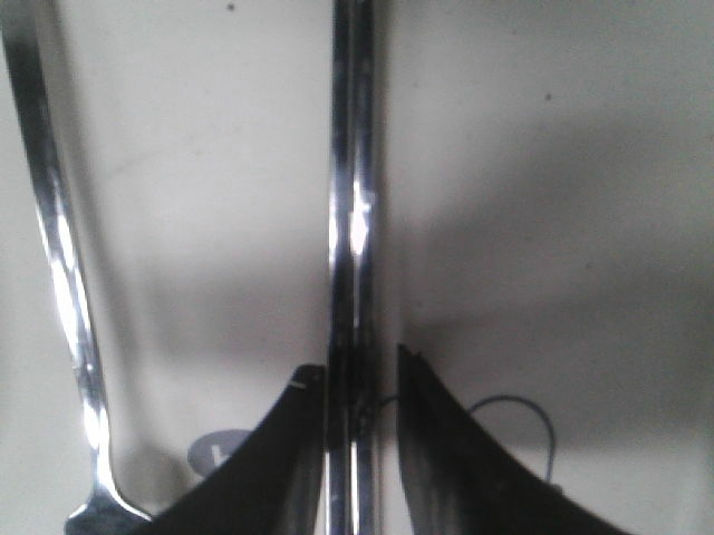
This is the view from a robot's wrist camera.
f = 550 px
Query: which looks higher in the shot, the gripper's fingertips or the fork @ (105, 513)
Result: the gripper's fingertips
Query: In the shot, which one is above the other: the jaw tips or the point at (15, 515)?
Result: the jaw tips
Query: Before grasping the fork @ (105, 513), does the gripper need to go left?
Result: yep
